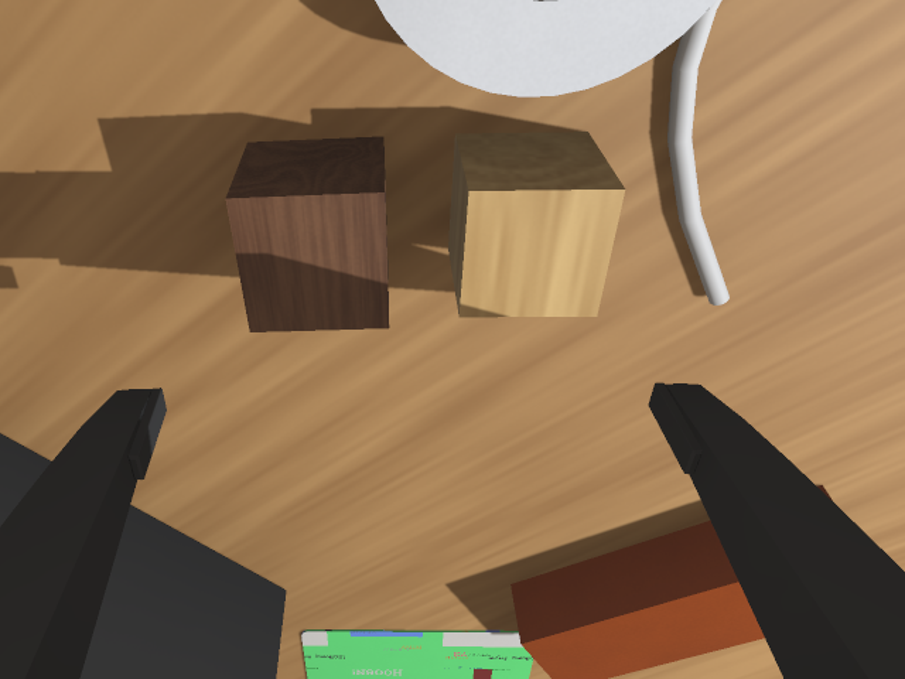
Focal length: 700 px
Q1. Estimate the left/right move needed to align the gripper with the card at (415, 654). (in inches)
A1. right 0.5 in

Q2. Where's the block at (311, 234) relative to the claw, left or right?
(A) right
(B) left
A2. B

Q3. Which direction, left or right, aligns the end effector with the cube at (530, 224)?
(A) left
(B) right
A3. B

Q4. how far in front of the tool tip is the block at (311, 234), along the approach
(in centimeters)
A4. 0.8 cm

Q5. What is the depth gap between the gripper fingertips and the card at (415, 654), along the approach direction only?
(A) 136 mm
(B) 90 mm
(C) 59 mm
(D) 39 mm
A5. D

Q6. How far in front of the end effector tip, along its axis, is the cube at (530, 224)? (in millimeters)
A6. 6 mm

